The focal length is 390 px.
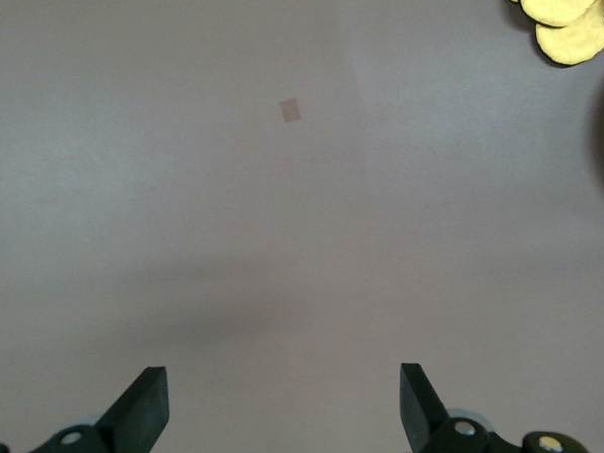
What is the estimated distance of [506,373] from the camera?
23.33 inches

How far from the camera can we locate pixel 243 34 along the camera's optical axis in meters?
0.544

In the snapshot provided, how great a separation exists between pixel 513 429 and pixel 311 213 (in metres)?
0.462

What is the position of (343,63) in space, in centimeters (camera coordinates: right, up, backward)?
(5.8, 22.6, -54.2)

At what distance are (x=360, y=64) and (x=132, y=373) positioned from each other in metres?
0.580

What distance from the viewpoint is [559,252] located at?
563mm

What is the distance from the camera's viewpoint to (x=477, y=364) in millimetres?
593

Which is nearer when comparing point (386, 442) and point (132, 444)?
point (132, 444)

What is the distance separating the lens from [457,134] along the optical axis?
1.797 ft

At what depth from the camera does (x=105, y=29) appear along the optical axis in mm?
553

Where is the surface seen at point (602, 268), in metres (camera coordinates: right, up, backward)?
(0.442, -0.062, -0.563)

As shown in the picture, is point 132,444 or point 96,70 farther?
point 96,70

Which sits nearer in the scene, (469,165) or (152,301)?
(469,165)

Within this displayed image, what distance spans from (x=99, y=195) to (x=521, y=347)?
26.46 inches

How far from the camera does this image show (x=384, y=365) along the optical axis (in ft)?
1.970

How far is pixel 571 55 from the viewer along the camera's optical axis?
1.682ft

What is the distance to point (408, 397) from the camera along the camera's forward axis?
13.6 cm

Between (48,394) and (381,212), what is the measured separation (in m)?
0.600

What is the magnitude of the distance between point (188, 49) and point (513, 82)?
0.456 m

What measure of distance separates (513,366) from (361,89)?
1.547ft

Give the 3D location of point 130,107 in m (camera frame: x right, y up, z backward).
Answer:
(-0.246, 0.171, -0.566)

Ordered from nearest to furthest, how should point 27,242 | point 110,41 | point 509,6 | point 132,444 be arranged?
point 132,444 < point 509,6 < point 110,41 < point 27,242

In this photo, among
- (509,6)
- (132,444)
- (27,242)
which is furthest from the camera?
(27,242)
